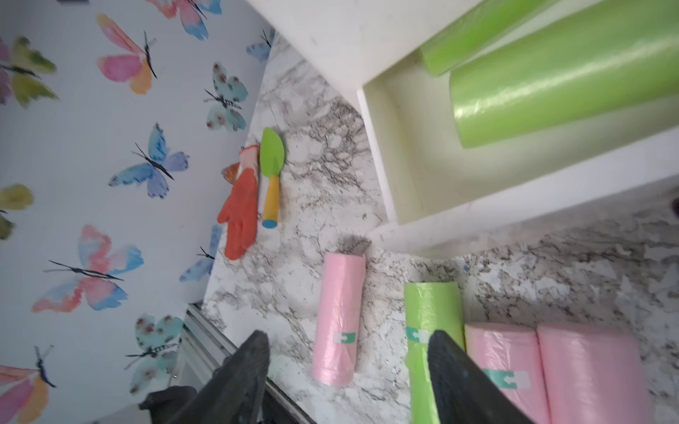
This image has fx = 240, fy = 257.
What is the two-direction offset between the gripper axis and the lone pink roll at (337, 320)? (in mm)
left 6; down 130

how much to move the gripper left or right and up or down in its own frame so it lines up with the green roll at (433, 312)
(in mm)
right 78; down 77

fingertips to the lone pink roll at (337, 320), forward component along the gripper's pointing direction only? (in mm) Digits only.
122

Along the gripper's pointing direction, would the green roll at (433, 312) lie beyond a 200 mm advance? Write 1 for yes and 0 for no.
0

